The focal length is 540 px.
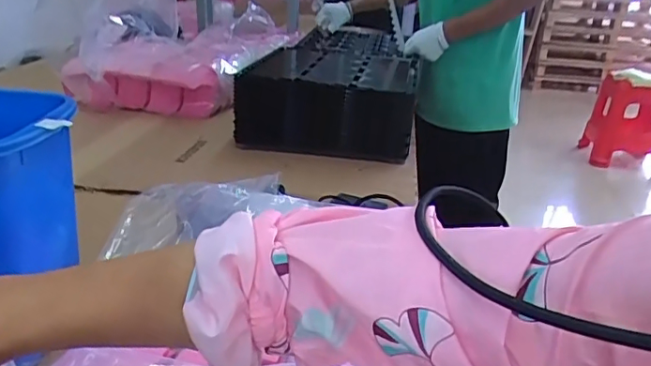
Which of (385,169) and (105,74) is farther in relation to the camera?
(105,74)

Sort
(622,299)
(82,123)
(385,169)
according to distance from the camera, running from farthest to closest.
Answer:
(82,123)
(385,169)
(622,299)

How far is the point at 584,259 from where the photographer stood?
221mm

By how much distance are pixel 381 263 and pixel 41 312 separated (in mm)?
171

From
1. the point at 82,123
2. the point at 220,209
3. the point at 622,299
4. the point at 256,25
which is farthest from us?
the point at 256,25

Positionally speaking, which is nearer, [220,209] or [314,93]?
[220,209]

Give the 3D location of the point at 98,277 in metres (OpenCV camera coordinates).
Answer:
(-0.115, 0.048, 0.272)

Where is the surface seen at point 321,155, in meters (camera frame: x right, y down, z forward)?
(-0.008, -0.052, 1.006)

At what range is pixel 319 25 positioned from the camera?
180.2 centimetres

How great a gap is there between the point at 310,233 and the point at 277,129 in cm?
74.1

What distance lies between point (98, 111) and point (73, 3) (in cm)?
23.5

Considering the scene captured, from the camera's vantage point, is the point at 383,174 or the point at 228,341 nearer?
the point at 228,341

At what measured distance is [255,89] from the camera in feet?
3.396

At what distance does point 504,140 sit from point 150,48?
110.8cm

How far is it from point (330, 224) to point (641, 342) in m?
0.162

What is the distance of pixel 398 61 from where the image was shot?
134.0 cm

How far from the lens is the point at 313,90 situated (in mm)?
1014

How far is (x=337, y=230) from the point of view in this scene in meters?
0.294

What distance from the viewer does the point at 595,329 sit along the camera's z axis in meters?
0.186

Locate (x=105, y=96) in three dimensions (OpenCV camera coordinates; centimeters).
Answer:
(-50.5, -19.9, 123.1)

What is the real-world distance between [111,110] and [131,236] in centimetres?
71.9

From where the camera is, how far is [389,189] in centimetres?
97.8

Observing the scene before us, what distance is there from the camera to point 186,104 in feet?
4.041
